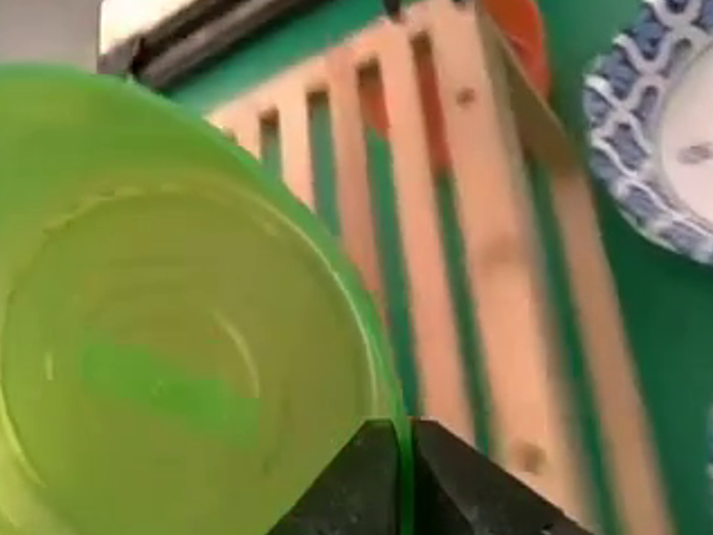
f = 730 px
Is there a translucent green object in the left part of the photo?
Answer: Yes, a translucent green object is visible in the left part of the photo.
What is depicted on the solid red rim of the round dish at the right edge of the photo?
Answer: The rim of that dish is not solid red; it has a blue and white pattern.
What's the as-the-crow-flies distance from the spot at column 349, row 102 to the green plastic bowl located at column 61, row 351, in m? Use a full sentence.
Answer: The Euclidean distance from the spot at column 349, row 102 to the green plastic bowl located at column 61, row 351 measures 0.196 m.
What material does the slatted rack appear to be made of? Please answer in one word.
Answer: Wood
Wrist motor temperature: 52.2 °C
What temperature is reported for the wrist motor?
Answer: The reported wrist motor temperature is 52.2 °C.
